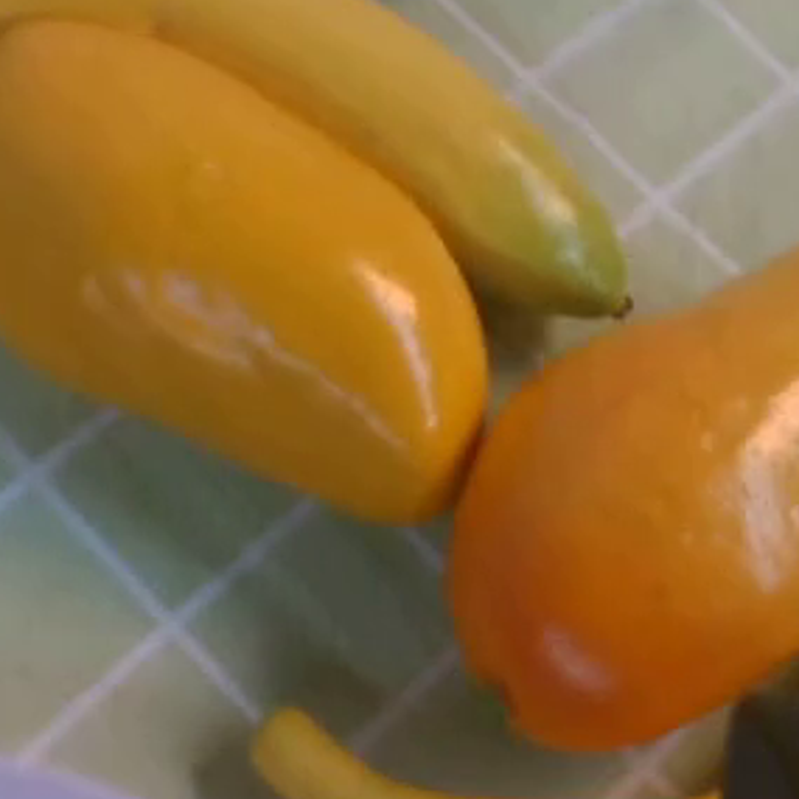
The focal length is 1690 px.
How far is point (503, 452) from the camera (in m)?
0.292
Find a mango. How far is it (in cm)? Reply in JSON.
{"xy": [707, 486], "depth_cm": 27.6}
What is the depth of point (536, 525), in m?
0.279
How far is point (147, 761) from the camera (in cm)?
30.5
